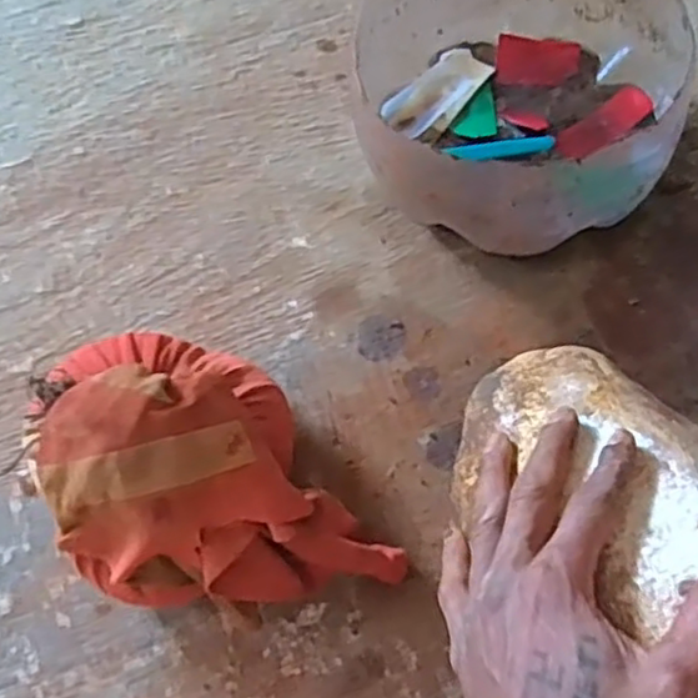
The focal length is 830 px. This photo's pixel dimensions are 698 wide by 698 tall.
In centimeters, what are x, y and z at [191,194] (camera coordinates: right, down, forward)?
(-12.5, -12.6, 68.0)

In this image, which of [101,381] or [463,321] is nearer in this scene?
[101,381]

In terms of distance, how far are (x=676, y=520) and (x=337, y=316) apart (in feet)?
1.03

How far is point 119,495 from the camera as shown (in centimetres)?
44.9

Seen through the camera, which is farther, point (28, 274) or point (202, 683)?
point (28, 274)

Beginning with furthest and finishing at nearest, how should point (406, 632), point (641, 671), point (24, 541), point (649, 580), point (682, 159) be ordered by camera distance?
point (682, 159) → point (24, 541) → point (406, 632) → point (649, 580) → point (641, 671)

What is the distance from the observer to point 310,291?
0.62 m

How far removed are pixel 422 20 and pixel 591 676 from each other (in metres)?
0.52

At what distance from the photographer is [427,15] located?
65.4 centimetres

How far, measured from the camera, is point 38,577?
55.9 centimetres

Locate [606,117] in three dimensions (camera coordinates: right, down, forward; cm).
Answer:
(20.7, -18.6, 63.8)

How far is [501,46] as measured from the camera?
664 millimetres

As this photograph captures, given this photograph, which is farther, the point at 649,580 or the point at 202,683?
the point at 202,683

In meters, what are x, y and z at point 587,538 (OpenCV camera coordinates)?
(0.101, 0.080, 0.344)

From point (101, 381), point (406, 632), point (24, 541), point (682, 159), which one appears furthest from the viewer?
point (682, 159)

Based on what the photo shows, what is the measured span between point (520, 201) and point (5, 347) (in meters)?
0.39

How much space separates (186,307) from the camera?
632 millimetres

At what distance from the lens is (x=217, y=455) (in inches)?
18.11

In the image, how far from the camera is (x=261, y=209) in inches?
26.09

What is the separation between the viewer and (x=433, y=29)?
0.67 meters

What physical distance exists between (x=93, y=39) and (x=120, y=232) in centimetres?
22.4

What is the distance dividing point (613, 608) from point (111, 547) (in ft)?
0.91

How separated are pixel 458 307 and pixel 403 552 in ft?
0.60
